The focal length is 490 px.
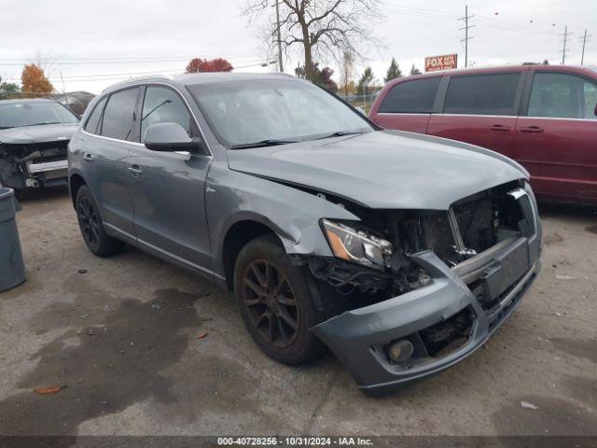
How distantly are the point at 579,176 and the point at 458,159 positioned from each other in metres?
3.16

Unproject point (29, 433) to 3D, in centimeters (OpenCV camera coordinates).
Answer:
(-145, 113, 266)

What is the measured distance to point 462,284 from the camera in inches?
97.7

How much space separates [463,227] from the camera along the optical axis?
2938 millimetres

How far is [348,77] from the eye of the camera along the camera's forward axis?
2706 centimetres

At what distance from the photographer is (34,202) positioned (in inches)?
354

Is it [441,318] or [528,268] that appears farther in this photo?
[528,268]

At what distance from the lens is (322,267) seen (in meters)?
2.60

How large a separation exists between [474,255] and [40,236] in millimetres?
5849

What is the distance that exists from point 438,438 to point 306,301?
94 cm

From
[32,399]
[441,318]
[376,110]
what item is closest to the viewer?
[441,318]

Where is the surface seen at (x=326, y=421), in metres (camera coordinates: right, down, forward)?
(0.15, 1.03, 2.58)

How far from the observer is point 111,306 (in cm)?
422

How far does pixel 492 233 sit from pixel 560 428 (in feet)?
3.94

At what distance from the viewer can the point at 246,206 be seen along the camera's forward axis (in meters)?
2.97

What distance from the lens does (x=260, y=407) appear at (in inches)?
107

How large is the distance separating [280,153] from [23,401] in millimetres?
2164

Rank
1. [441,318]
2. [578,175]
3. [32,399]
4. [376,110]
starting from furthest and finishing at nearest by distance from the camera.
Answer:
[376,110]
[578,175]
[32,399]
[441,318]

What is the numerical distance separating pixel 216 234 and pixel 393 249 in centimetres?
127

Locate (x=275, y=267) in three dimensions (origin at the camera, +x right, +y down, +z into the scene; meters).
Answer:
(-0.13, 0.25, 2.85)

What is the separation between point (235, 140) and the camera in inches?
134

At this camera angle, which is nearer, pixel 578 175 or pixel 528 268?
pixel 528 268

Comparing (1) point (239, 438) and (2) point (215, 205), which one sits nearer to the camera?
(1) point (239, 438)
